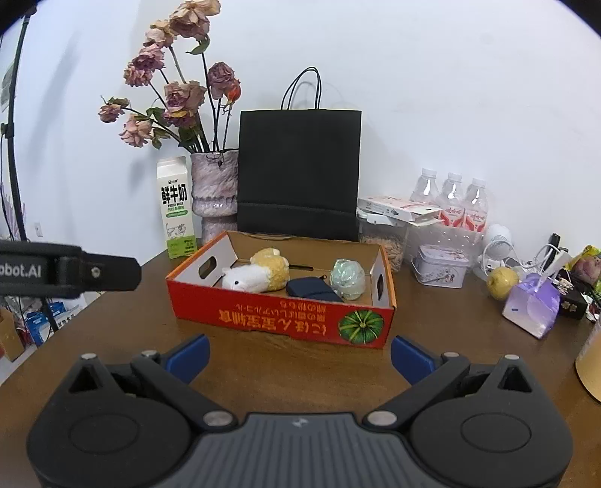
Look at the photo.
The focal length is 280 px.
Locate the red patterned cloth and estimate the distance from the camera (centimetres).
no red patterned cloth in view

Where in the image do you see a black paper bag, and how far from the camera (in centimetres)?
298,172, 52.7 cm

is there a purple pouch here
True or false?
true

